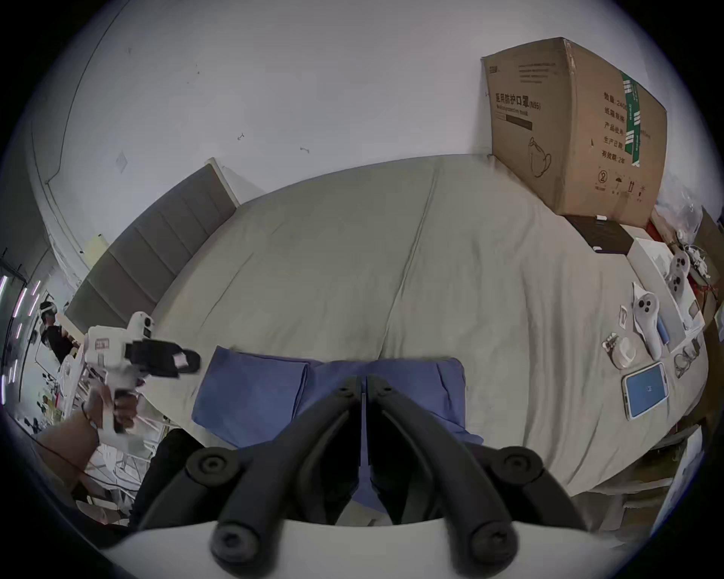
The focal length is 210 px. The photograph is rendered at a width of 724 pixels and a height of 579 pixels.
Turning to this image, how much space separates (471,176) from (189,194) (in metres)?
1.324

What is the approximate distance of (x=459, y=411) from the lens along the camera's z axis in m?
0.211

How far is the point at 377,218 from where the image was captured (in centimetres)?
54.9

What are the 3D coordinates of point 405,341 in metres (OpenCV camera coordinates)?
(0.064, 0.076, 0.305)

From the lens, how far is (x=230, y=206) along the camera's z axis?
111.3cm

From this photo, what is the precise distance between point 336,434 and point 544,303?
0.375 meters

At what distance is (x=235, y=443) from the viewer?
240 millimetres

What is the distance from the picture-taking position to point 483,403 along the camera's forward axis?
8.52 inches

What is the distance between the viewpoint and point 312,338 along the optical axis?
35.2cm

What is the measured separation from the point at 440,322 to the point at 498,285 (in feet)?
0.422

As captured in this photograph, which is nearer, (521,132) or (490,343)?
(490,343)

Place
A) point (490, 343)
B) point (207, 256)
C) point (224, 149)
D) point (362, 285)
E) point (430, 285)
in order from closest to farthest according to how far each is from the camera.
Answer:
point (490, 343) < point (430, 285) < point (362, 285) < point (207, 256) < point (224, 149)

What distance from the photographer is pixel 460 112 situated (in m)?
0.681

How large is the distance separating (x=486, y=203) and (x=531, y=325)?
38.1 cm

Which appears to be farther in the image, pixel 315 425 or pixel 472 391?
pixel 472 391

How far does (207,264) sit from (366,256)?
0.672m

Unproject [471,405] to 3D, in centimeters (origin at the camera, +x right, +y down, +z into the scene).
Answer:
(13.7, 14.5, 22.0)

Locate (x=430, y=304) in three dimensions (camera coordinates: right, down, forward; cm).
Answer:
(11.1, 2.3, 33.6)

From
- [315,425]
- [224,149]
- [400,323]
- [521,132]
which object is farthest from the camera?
[224,149]

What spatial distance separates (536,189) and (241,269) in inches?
37.71

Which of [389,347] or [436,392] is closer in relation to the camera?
[436,392]

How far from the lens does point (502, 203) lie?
477mm

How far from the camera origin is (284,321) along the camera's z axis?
0.393 meters
